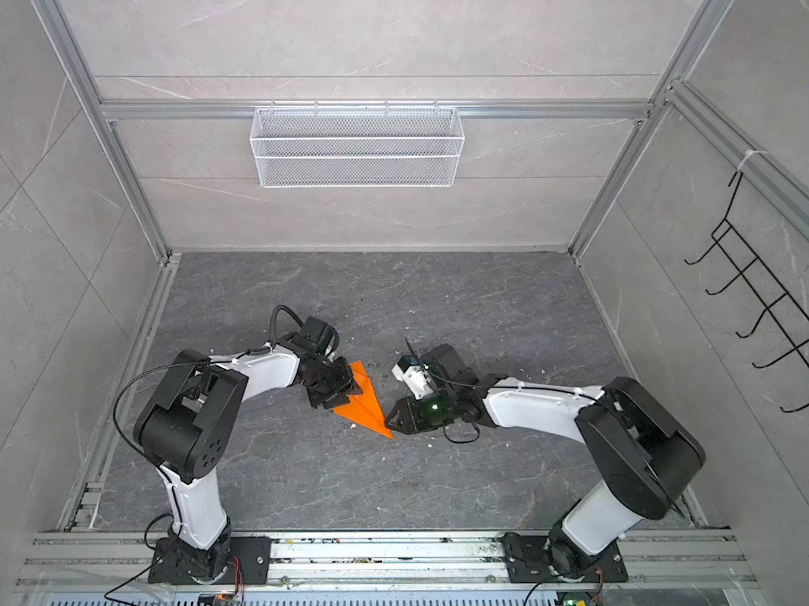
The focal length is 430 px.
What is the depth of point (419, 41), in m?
0.845
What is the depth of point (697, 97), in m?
0.842
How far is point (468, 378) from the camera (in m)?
0.745
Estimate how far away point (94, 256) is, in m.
0.959
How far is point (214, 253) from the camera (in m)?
1.228
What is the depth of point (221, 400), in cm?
50.1
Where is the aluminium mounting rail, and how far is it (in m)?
(50, 559), 0.758 m
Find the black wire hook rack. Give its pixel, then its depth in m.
(792, 358), 0.653 m
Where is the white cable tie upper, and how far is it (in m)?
(749, 152), 0.715 m
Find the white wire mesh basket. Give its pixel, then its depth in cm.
(307, 153), 95.9 cm
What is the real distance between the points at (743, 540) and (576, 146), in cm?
84.0
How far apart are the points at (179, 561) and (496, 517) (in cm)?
55.0
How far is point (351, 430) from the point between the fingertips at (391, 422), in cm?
8.5
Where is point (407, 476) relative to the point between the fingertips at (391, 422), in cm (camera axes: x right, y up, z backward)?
2.8, -9.0, 4.6
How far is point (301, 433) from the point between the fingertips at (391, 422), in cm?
18.6
